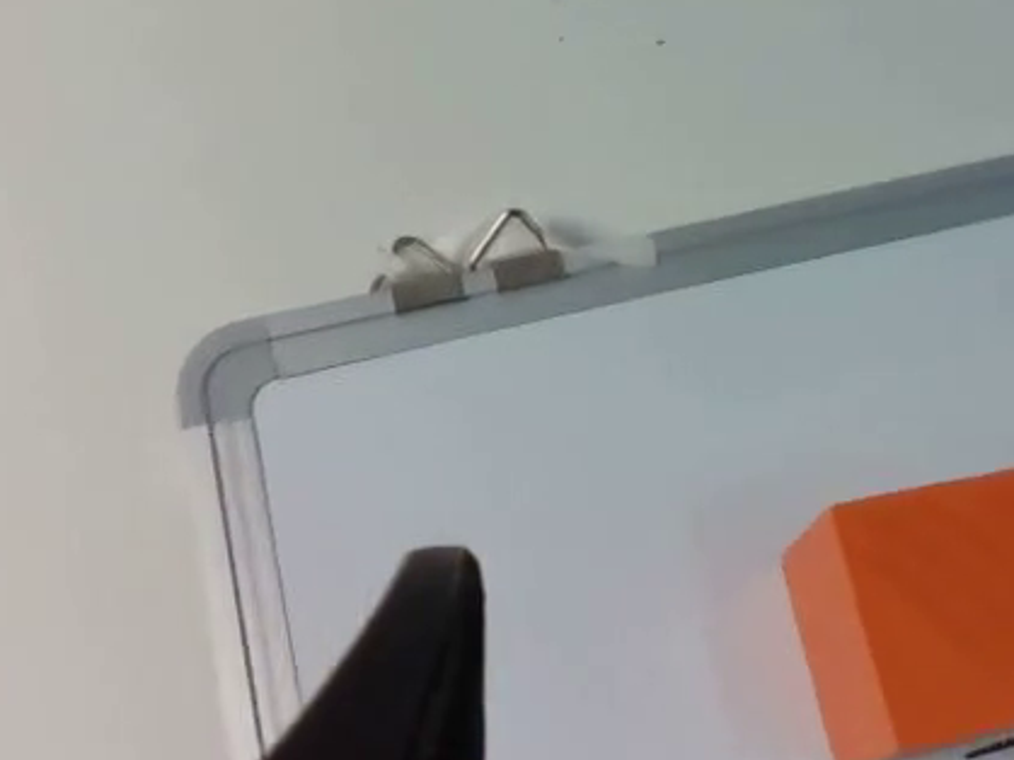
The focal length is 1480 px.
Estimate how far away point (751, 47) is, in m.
0.434
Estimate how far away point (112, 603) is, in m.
0.349
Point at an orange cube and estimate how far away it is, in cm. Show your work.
Position in the image: (949, 613)
Edge pixels: (914, 490), (981, 736)
Size in the image = √((981 - 914)² + (736 - 490)²) = 255 px
Actual size ≈ 4.9 cm
Distance = focal length × actual size / size in the image = 1480 × 4.9 / 255 = 28.4 cm
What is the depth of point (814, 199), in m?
0.407
